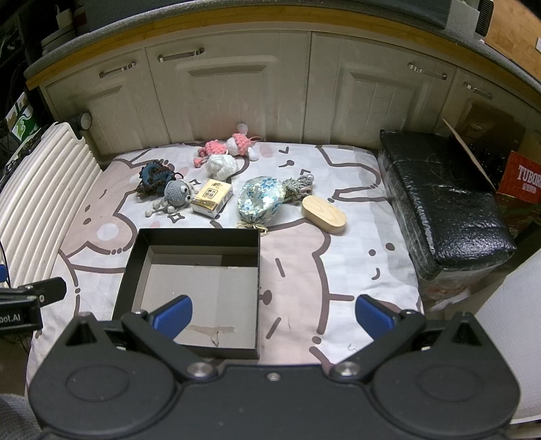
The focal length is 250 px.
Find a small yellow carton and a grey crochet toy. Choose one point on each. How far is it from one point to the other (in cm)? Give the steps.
Small yellow carton: pixel (213, 198), depth ~ 45.5 cm
Grey crochet toy: pixel (176, 195), depth ~ 44.9 cm
Difference across the image ~ 7.4 cm
Depth difference = 45.5 - 44.9 = 0.6 cm
Distance = sqrt(difference across the image**2 + depth difference**2) = sqrt(7.4**2 + 0.6**2) = 7.4 cm
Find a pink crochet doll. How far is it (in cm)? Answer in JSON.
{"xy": [233, 146], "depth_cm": 53.9}
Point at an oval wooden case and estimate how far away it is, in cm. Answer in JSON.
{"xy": [324, 210], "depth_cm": 45.1}
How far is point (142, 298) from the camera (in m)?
0.35
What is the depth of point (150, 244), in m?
0.39
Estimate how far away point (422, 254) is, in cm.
37.7
